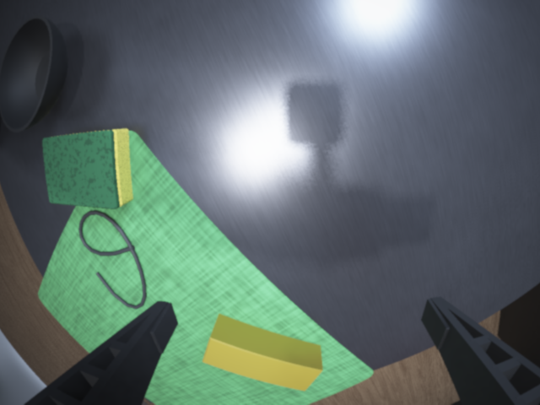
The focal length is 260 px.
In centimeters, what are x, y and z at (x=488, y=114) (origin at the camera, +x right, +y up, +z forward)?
(17.6, 7.3, 15.1)

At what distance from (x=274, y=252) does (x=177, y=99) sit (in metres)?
0.139

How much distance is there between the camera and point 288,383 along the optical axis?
20.6cm

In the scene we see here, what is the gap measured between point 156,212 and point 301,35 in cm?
17.4

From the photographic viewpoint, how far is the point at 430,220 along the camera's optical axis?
7.19 inches

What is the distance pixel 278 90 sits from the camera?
168mm

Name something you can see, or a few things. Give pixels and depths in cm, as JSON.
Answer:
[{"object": "block", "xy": [262, 354], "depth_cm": 19.7}, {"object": "sponge", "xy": [89, 169], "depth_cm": 17.1}]

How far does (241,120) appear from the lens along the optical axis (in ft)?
0.579

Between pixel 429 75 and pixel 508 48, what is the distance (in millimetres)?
98

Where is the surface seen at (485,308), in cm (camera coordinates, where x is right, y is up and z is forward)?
(23.7, -12.1, 20.3)

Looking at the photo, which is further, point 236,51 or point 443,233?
point 443,233

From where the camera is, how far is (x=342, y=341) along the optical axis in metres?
0.227

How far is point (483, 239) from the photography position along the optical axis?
181 millimetres

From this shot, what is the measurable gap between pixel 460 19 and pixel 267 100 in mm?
172

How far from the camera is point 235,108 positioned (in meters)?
0.174

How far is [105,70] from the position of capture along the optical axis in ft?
0.569

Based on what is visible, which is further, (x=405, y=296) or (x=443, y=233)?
(x=405, y=296)
